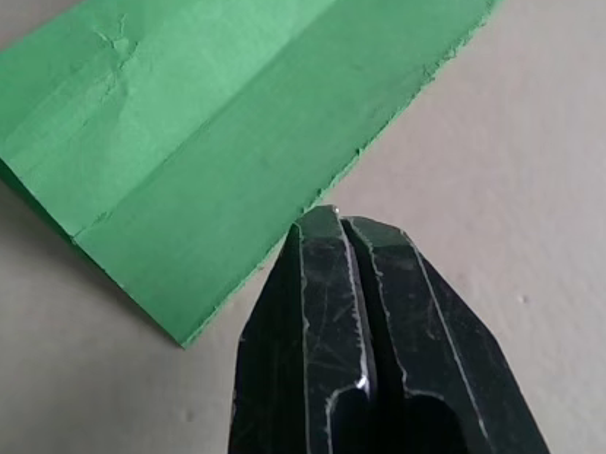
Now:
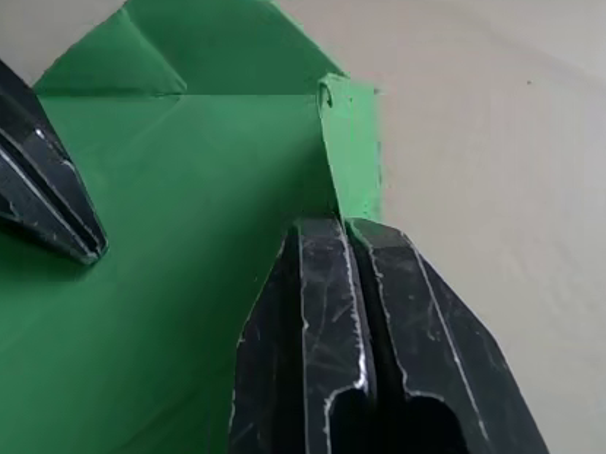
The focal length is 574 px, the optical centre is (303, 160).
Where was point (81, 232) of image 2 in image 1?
moved
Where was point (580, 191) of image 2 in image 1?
out of view
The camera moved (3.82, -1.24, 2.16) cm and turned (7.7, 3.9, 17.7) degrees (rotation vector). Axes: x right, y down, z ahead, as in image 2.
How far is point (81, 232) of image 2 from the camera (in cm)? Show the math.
In image 1: it moved, so can't triangulate
Estimated depth ≈ 12.5 cm
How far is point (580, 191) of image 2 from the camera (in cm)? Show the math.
In image 1: out of view, so can't triangulate
Estimated depth ≈ 12.6 cm
